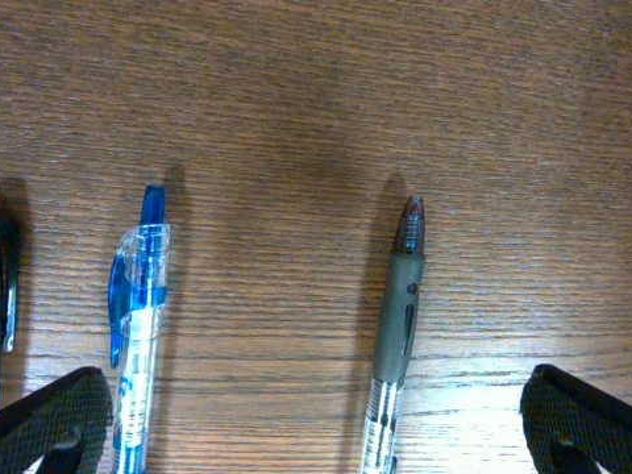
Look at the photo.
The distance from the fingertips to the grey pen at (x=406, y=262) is five centimetres.
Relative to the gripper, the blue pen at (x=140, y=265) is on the left.
